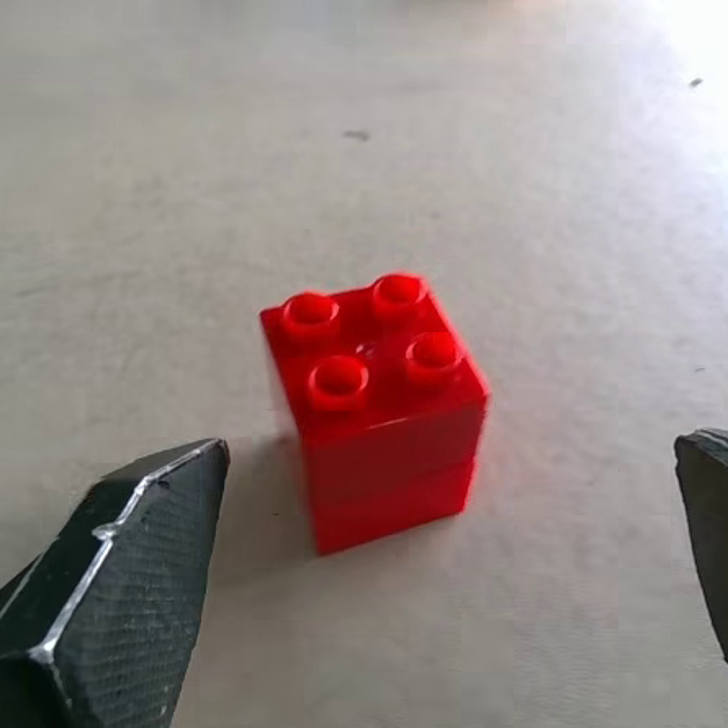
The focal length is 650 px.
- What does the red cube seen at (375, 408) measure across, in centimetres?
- 3.1 cm
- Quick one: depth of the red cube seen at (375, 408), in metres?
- 0.100 m
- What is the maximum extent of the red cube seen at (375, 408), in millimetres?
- 46 mm
